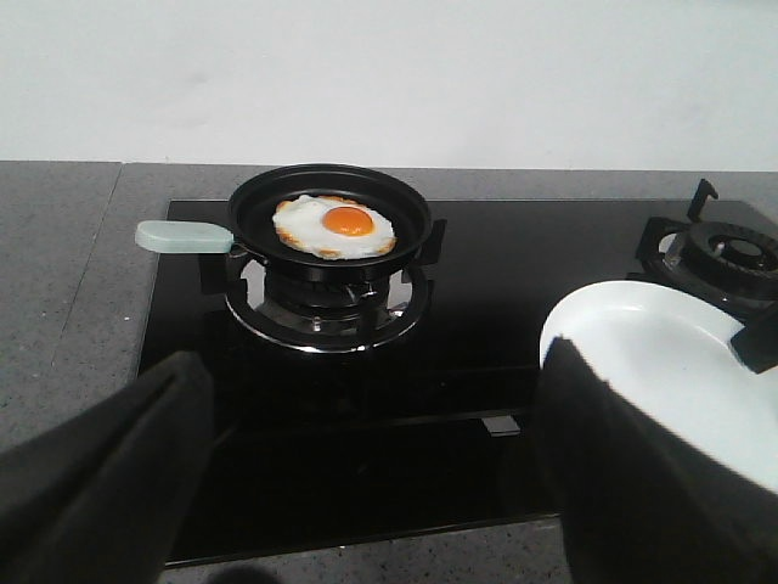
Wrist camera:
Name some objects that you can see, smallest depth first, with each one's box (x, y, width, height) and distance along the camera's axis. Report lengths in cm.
- black gas stove: [140, 200, 549, 365], 41.9 cm
- fried egg: [272, 195, 124, 64], 48.2 cm
- black frying pan: [136, 164, 296, 119], 49.6 cm

